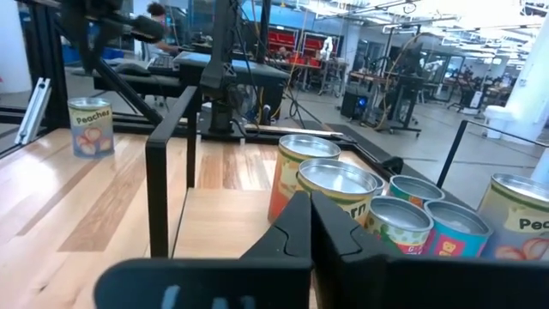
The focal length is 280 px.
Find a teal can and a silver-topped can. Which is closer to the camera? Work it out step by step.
Teal can: pixel (410, 189), depth ≈ 35.2 cm
Silver-topped can: pixel (328, 176), depth ≈ 24.2 cm
Compare the depths: 24.2 < 35.2
Closer to the camera: silver-topped can
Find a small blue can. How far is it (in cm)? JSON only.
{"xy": [460, 234], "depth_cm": 26.9}
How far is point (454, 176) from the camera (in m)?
3.138
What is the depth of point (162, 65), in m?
1.147
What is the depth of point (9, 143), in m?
0.522
